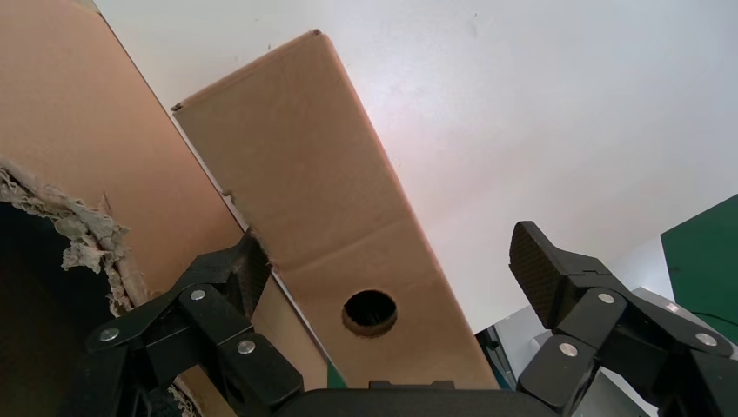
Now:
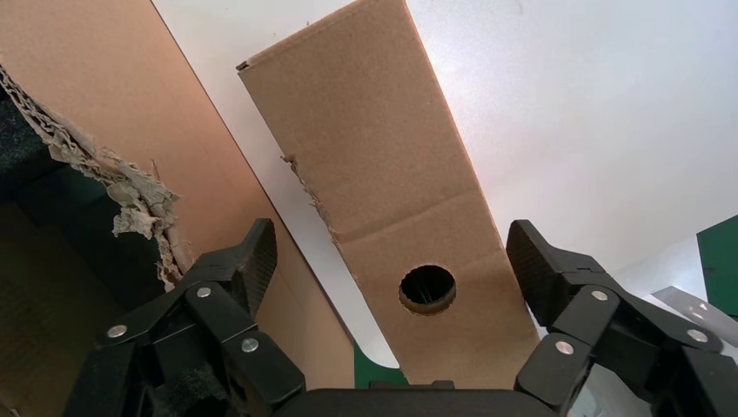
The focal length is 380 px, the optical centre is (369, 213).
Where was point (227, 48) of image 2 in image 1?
[188, 74]
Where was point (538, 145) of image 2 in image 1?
[499, 159]
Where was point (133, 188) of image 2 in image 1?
[81, 222]
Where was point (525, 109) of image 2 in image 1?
[484, 124]
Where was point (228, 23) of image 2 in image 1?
[188, 50]
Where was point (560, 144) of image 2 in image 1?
[521, 157]
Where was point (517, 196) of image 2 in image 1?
[482, 209]
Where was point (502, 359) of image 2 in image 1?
[450, 378]
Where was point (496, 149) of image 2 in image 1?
[459, 164]
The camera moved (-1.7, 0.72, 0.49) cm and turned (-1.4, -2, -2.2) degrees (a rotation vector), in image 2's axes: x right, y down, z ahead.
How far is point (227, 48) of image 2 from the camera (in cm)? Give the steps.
Same point in image 1: (188, 74)
Lens distortion: small
With the camera's turn undone = (188, 74) rotated by (1.4, 2, 2.2) degrees = (208, 59)
Shift in x = 208 − 227 = -19 px
Pixels from centre = 208 − 369 = -161 px
Depth = (focal length × move right − pixels from centre × move ahead) / shift = (380 × (-1.7) − (-161) × 0.49) / (-19) = (-646 − (-78.89)) / (-19) = -567.11 / (-19) = 29.8 cm
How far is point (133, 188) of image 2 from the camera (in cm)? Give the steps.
Same point in image 1: (81, 222)
Lens distortion: small
With the camera's turn undone = (81, 222) rotated by (1.4, 2, 2.2) degrees = (101, 202)
Shift in x = 101 − 133 = -32 px
Pixels from centre = 101 − 369 = -268 px
Depth = (focal length × move right − pixels from centre × move ahead) / shift = (380 × (-1.7) − (-268) × 0.49) / (-32) = (-646 − (-131.32)) / (-32) = -514.68 / (-32) = 16.1 cm
